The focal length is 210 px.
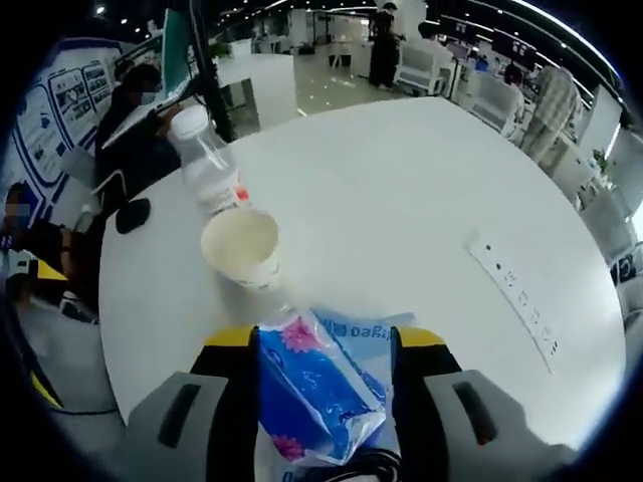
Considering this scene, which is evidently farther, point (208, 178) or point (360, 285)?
point (360, 285)

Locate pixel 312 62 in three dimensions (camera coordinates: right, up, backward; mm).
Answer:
(-297, 4455, -4067)

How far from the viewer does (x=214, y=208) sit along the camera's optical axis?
0.18 meters

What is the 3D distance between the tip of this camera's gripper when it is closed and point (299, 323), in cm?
6.6

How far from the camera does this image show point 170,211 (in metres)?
0.30

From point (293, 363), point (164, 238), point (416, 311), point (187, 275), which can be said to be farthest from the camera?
point (164, 238)

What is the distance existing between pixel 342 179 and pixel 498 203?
1.024 feet

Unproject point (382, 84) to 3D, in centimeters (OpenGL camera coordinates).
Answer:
(91.8, 242.3, -265.3)

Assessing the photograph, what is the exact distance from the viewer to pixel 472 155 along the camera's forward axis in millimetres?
394

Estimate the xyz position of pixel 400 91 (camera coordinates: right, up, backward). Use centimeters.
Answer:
(122.6, 234.9, -268.8)

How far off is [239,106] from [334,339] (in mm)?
2836

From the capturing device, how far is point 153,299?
0.688ft

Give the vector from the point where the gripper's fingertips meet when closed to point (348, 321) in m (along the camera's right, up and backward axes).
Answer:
(0.010, -0.022, -0.055)

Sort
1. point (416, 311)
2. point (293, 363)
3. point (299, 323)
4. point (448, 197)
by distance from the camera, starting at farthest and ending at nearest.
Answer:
point (448, 197), point (416, 311), point (299, 323), point (293, 363)

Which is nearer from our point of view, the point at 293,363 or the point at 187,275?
the point at 293,363

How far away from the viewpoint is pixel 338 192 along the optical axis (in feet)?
1.02

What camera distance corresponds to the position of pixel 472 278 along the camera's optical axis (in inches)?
8.92

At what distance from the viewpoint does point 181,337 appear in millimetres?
187

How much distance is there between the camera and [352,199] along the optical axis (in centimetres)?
30.2

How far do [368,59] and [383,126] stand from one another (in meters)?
3.83

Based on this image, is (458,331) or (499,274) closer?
(458,331)

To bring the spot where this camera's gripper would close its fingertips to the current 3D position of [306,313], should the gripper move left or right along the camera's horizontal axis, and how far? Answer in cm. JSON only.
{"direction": "left", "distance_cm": 2.8}

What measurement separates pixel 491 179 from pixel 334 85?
134.23 inches

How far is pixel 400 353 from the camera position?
7.4cm

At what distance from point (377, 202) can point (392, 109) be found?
0.39 metres

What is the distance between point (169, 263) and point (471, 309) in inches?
16.03

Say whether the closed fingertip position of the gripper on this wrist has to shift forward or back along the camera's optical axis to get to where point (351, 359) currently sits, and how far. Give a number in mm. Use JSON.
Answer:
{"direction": "forward", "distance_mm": 41}
